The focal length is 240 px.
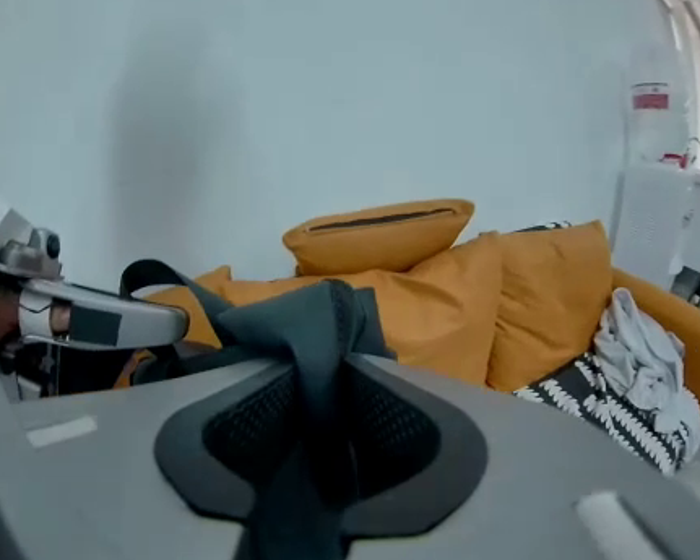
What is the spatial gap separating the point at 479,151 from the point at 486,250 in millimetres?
302

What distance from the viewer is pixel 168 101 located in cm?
34.6

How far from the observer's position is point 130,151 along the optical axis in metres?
0.369

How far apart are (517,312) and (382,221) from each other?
1.179ft

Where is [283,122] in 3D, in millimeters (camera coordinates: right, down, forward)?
(-134, -320, 425)

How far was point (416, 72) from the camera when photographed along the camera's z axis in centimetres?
43.0

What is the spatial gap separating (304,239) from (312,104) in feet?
0.960

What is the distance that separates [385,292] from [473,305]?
0.156m

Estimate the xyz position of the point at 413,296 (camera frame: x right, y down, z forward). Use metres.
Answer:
(0.110, 0.029, 0.424)

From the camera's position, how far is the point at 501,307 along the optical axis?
493 mm

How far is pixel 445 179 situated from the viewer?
557mm

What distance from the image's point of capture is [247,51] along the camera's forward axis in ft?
1.119

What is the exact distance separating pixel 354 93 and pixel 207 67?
12.60 inches

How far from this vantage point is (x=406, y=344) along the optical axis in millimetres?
405

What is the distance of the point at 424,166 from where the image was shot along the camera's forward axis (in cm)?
53.1

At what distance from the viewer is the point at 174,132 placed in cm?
37.9

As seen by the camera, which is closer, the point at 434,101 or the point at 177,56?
the point at 177,56

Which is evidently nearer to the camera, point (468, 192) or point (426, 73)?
point (426, 73)

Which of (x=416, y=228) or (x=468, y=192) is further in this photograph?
(x=468, y=192)

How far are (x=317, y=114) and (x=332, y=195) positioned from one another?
0.583 feet

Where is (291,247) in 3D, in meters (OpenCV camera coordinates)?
(-0.099, -0.054, 0.403)
